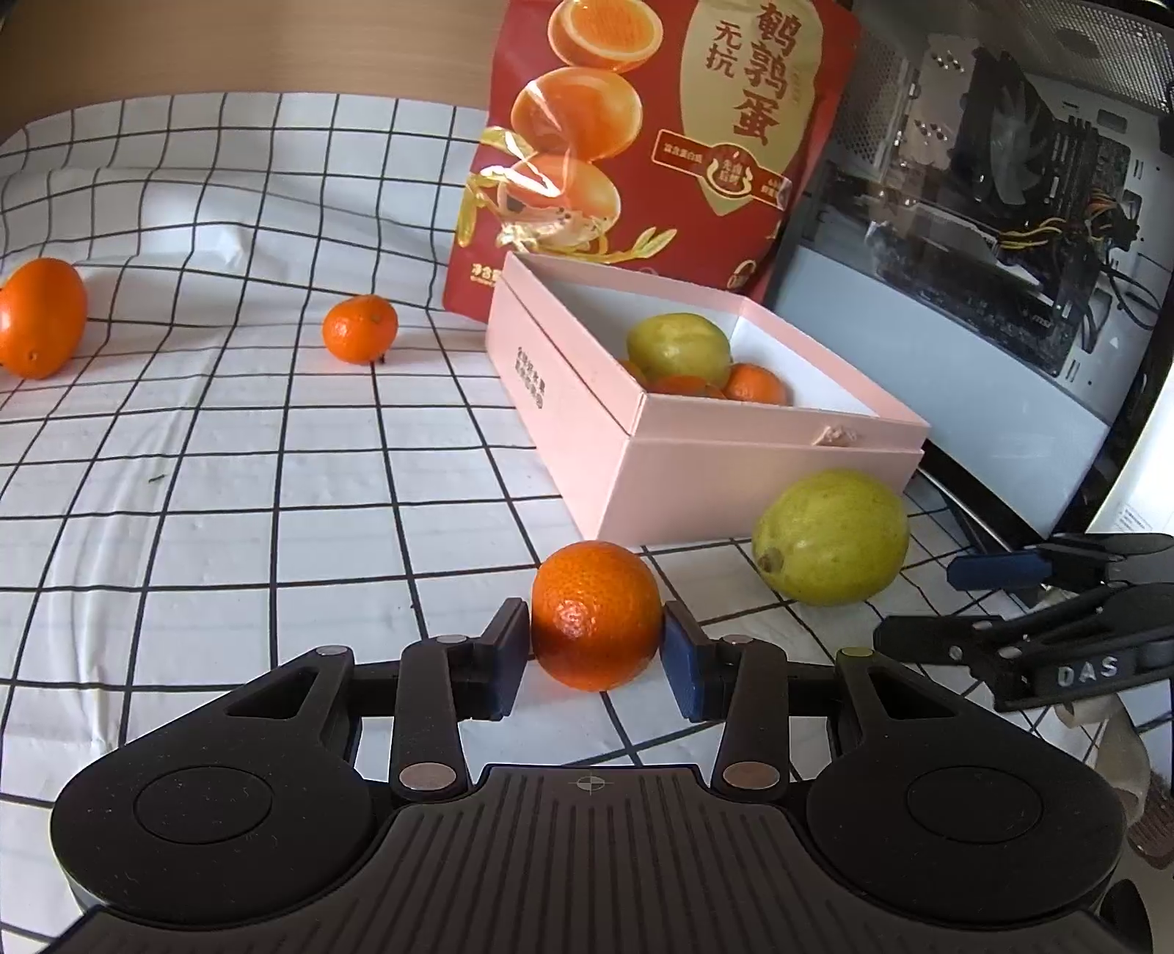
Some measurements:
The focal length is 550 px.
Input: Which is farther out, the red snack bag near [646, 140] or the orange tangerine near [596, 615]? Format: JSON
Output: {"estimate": "red snack bag"}
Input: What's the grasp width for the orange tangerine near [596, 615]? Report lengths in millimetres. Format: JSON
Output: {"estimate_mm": 34}
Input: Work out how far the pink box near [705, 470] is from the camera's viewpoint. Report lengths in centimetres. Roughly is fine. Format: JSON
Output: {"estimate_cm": 21}
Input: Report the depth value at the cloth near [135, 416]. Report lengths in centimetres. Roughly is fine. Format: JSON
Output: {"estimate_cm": 20}
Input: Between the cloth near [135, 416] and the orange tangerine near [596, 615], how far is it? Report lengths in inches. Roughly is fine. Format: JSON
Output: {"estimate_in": 10}
